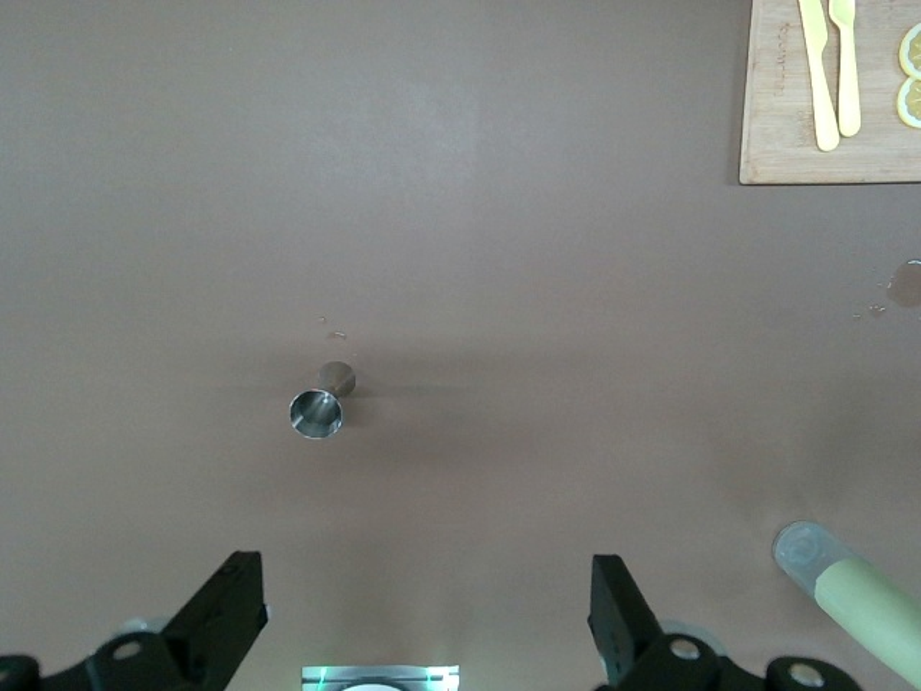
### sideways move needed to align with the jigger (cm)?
left by 13.1 cm

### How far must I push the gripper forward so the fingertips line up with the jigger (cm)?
35.4 cm

